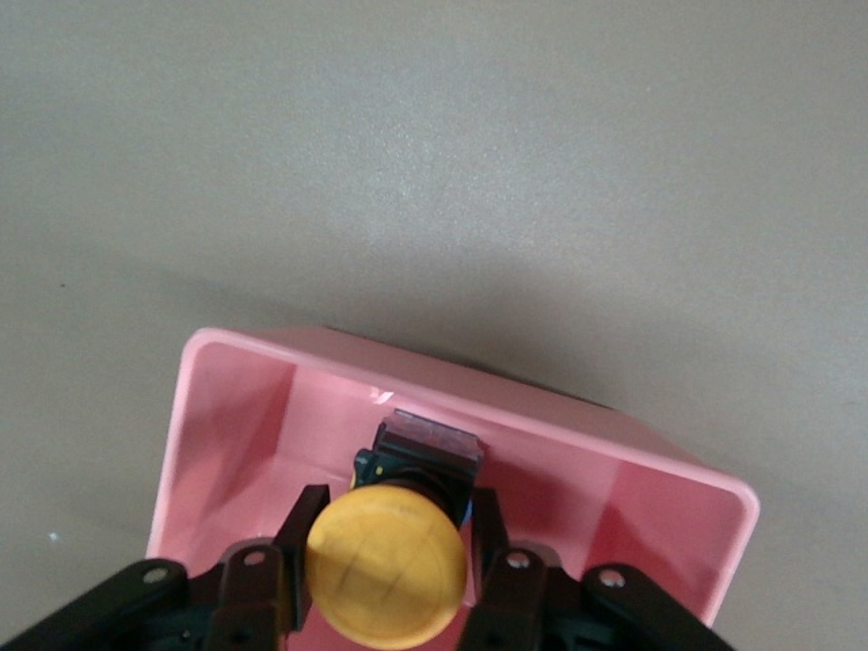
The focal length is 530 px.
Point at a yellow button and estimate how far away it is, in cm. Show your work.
Location: (384, 562)
Endpoints: (305, 566), (465, 566)
Span in pixels = 465 - 305 = 160 px
Physical span ≈ 3.8 cm
Depth = focal length · physical span / span in pixels = 530 · 3.8 / 160 = 12.6 cm
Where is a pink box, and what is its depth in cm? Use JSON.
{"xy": [275, 412], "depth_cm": 19.2}
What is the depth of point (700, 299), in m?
0.19
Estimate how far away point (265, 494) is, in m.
0.20
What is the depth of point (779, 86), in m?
0.17
